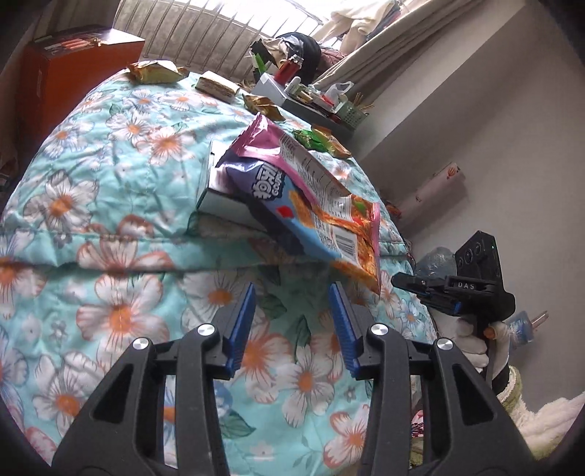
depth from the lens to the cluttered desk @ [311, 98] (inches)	40.9
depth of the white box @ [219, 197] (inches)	6.4
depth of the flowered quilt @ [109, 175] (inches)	5.3
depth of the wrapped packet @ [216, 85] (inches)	11.7
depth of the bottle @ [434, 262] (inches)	51.5
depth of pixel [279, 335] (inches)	6.5
